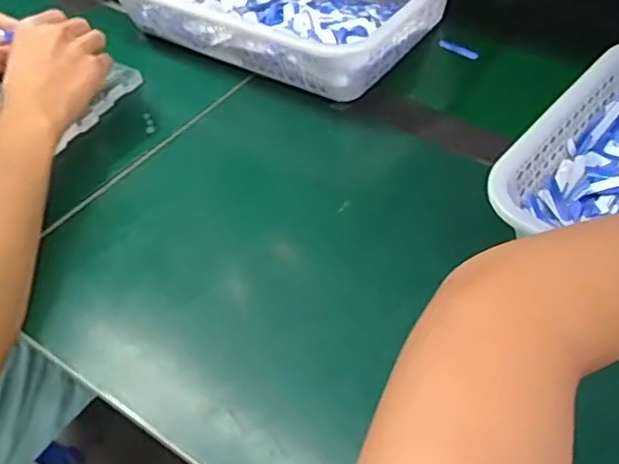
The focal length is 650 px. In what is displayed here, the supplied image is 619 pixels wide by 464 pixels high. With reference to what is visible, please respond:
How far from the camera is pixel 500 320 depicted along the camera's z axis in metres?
0.238

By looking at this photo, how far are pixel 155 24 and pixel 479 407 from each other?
2.135ft

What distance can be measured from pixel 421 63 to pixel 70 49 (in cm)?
34.7

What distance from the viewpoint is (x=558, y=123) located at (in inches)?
19.57

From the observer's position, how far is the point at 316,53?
2.009 ft

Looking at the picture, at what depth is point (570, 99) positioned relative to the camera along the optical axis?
1.651 ft

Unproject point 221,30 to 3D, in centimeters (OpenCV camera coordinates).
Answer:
(-7.9, -19.9, 66.5)

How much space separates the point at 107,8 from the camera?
831 millimetres

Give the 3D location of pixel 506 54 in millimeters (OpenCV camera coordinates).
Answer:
(221, -197, 691)

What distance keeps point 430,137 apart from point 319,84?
0.123m

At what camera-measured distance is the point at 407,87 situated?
2.315 ft

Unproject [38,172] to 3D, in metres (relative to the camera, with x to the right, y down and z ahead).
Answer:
(-0.214, -0.049, 0.582)

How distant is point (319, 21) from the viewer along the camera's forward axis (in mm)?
669

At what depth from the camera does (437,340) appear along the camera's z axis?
236 mm

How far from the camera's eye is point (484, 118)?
69.8 cm

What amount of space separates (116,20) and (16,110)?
263 mm
